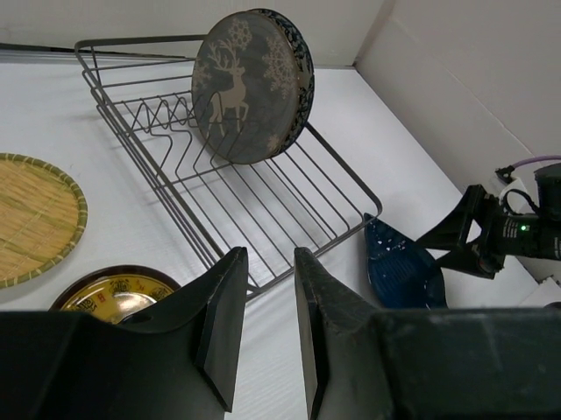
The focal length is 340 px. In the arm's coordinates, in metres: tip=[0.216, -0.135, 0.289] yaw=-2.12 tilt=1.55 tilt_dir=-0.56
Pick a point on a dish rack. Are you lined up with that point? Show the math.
Dish rack: pixel (263, 206)
Spot straight below the gripper: (179, 385)
Error right in the picture ≈ 0.083 m
Error up in the picture ≈ 0.267 m
Picture right, in the arm's axes = (cos(yaw), sin(yaw)) = (cos(-2.12), sin(-2.12)) = (-0.522, -0.853)
Picture up, in the arm's axes = (-sin(yaw), cos(yaw)) = (0.853, -0.522)
Move = error right × picture right + error up × picture up = 0.083 × (-0.522, -0.853) + 0.267 × (0.853, -0.522) = (0.184, -0.210) m
New position = tip + move = (0.216, -0.135) + (0.184, -0.210) = (0.400, -0.345) m
Length of the move = √(0.184² + (-0.210)²) = 0.279 m
Lined up (within 0.02 m)? 0.279 ≥ 0.02, so no
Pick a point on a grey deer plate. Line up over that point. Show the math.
Grey deer plate: pixel (241, 88)
Spot straight below the gripper: (179, 385)
Error right in the picture ≈ 0.005 m
Error up in the picture ≈ 0.376 m
Picture right, in the arm's axes = (cos(yaw), sin(yaw)) = (cos(-2.12), sin(-2.12)) = (-0.522, -0.853)
Picture up, in the arm's axes = (-sin(yaw), cos(yaw)) = (0.853, -0.522)
Move = error right × picture right + error up × picture up = 0.005 × (-0.522, -0.853) + 0.376 × (0.853, -0.522) = (0.318, -0.201) m
New position = tip + move = (0.216, -0.135) + (0.318, -0.201) = (0.534, -0.336) m
Length of the move = √(0.318² + (-0.201)²) = 0.376 m
Lined up before moving (within 0.02 m)? 0.376 ≥ 0.02, so no
